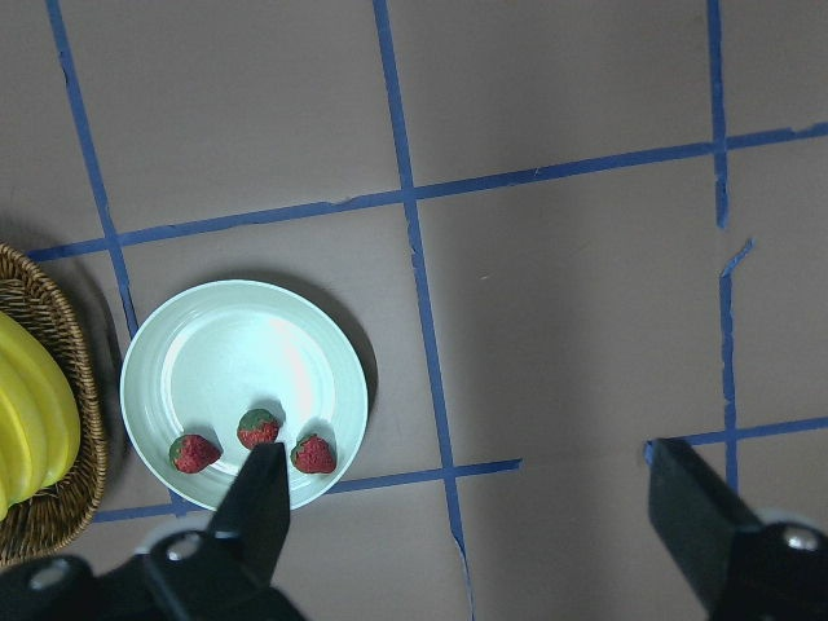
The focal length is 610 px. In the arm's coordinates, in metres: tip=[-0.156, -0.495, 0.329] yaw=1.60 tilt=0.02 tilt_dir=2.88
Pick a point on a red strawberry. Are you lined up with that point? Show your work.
Red strawberry: at (312, 456)
Going straight down, the gripper lands at: (446, 280)
Error right in the picture ~ -0.109 m
Error up in the picture ~ -0.134 m
Picture right, in the arm's axes = (cos(yaw), sin(yaw)) = (cos(1.60), sin(1.60)) = (-0.029, 1.000)
Picture up, in the arm's axes = (-sin(yaw), cos(yaw)) = (-1.000, -0.029)
Move = error right * picture right + error up * picture up = -0.109 * (-0.029, 1.000) + (-0.134) * (-1.000, -0.029) = (0.137, -0.105) m
Target = tip + move = (-0.156, -0.495) + (0.137, -0.105) = (-0.019, -0.600) m
Distance to move = sqrt(0.137**2 + (-0.105)**2) = 0.173 m
Lined up (within 0.02 m)? 0.173 >= 0.02, so no
